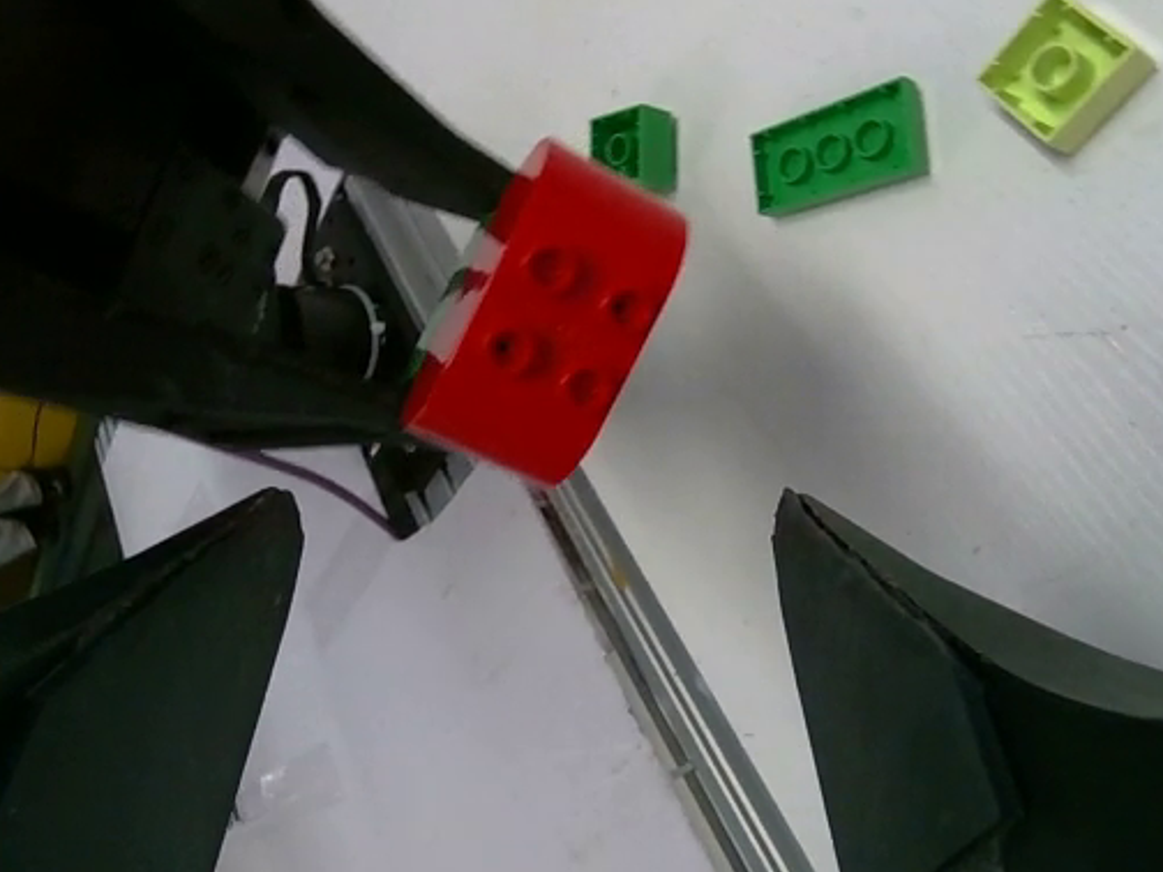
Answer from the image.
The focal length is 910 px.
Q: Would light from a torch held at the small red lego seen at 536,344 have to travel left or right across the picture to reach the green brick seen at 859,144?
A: Right.
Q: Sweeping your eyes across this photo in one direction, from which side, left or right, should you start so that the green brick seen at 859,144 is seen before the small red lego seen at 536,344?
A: Right.
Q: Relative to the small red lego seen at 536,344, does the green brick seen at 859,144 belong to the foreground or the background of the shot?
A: The background.
